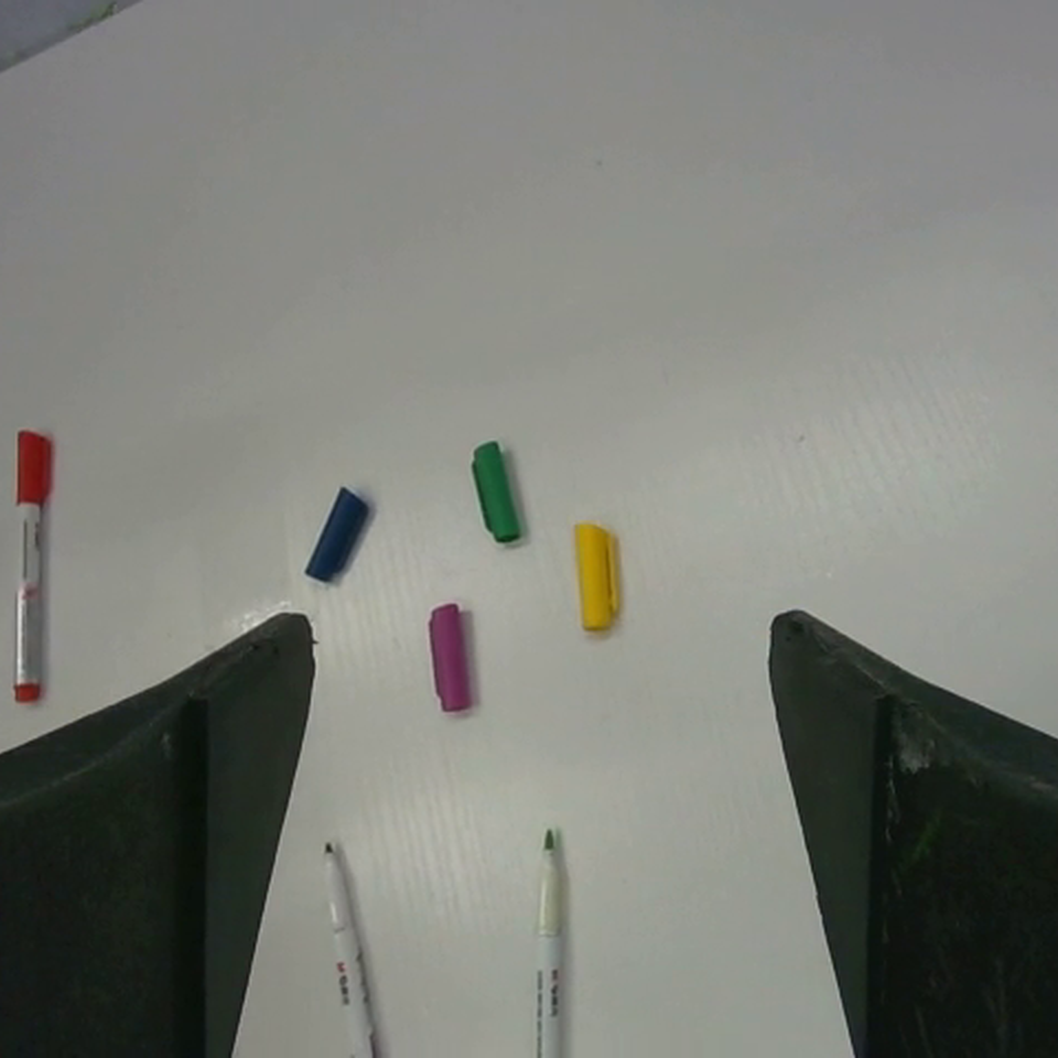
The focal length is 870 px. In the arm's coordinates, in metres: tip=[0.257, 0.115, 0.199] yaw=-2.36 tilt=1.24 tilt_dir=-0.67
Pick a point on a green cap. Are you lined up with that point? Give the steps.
Green cap: at (490, 468)
Spot straight below the gripper: (707, 736)
Error right in the image ≈ -0.081 m
Error up in the image ≈ 0.110 m
Image right, in the arm's axes = (cos(yaw), sin(yaw)) = (cos(-2.36), sin(-2.36)) = (-0.710, -0.704)
Image up, in the arm's axes = (-sin(yaw), cos(yaw)) = (0.704, -0.710)
Move = error right × image right + error up × image up = -0.081 × (-0.710, -0.704) + 0.110 × (0.704, -0.710) = (0.135, -0.021) m
Target = tip + move = (0.257, 0.115) + (0.135, -0.021) = (0.392, 0.094) m
Distance to move = √(0.135² + (-0.021)²) = 0.137 m
Lined up (within 0.02 m)? 0.137 ≥ 0.02, so no
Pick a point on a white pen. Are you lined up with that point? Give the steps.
White pen: at (347, 942)
Spot straight below the gripper: (707, 736)
Error right in the image ≈ -0.140 m
Error up in the image ≈ -0.073 m
Image right, in the arm's axes = (cos(yaw), sin(yaw)) = (cos(-2.36), sin(-2.36)) = (-0.710, -0.704)
Image up, in the arm's axes = (-sin(yaw), cos(yaw)) = (0.704, -0.710)
Move = error right × image right + error up × image up = -0.140 × (-0.710, -0.704) + (-0.073) × (0.704, -0.710) = (0.048, 0.150) m
Target = tip + move = (0.257, 0.115) + (0.048, 0.150) = (0.305, 0.265) m
Distance to move = √(0.048² + 0.150²) = 0.157 m
Lined up (within 0.02 m)? 0.157 ≥ 0.02, so no
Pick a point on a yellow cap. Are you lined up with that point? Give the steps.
Yellow cap: at (598, 556)
Spot straight below the gripper: (707, 736)
Error right in the image ≈ -0.036 m
Error up in the image ≈ 0.068 m
Image right, in the arm's axes = (cos(yaw), sin(yaw)) = (cos(-2.36), sin(-2.36)) = (-0.710, -0.704)
Image up, in the arm's axes = (-sin(yaw), cos(yaw)) = (0.704, -0.710)
Move = error right × image right + error up × image up = -0.036 × (-0.710, -0.704) + 0.068 × (0.704, -0.710) = (0.073, -0.023) m
Target = tip + move = (0.257, 0.115) + (0.073, -0.023) = (0.330, 0.092) m
Distance to move = √(0.073² + (-0.023)²) = 0.077 m
Lined up (within 0.02 m)? 0.077 ≥ 0.02, so no
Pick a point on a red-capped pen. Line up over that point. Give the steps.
Red-capped pen: at (34, 446)
Spot straight below the gripper: (707, 736)
Error right in the image ≈ -0.334 m
Error up in the image ≈ 0.156 m
Image right, in the arm's axes = (cos(yaw), sin(yaw)) = (cos(-2.36), sin(-2.36)) = (-0.710, -0.704)
Image up, in the arm's axes = (-sin(yaw), cos(yaw)) = (0.704, -0.710)
Move = error right × image right + error up × image up = -0.334 × (-0.710, -0.704) + 0.156 × (0.704, -0.710) = (0.347, 0.124) m
Target = tip + move = (0.257, 0.115) + (0.347, 0.124) = (0.604, 0.239) m
Distance to move = √(0.347² + 0.124²) = 0.368 m
Lined up before moving (within 0.02 m)? 0.368 ≥ 0.02, so no
